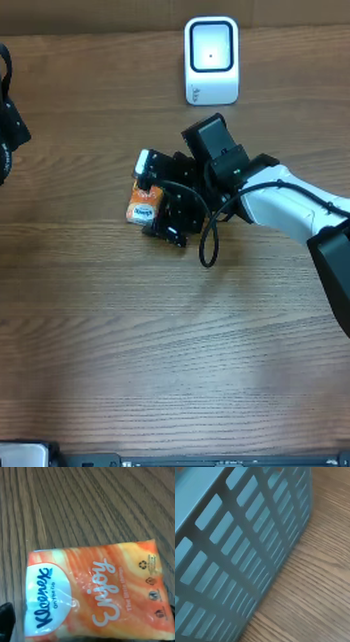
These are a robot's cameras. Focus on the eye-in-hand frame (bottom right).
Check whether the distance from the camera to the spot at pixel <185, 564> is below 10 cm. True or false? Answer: False.
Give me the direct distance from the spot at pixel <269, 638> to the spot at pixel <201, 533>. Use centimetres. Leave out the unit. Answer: 23.6
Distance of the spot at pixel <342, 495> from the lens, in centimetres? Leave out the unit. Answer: 46.4
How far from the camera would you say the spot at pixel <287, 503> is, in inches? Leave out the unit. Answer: 12.5
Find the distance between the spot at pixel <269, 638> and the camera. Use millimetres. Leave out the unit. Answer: 402
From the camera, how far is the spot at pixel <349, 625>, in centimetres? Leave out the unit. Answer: 37.6
